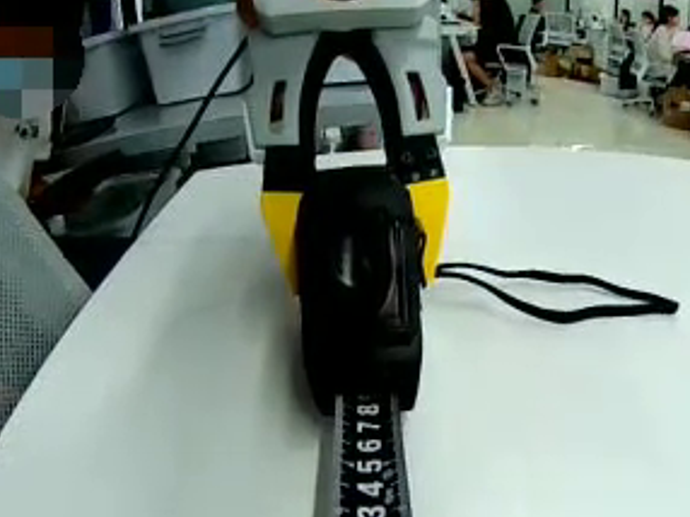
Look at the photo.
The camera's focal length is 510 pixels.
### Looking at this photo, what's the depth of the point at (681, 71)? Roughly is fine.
152 in.

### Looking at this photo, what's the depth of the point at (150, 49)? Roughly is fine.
46 in.

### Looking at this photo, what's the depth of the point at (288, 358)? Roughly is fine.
10 in.

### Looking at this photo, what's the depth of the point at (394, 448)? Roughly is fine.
6 in.

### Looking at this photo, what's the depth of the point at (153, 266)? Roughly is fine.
14 in.

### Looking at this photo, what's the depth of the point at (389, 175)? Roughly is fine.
9 in.

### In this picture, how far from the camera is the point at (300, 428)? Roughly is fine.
8 in.

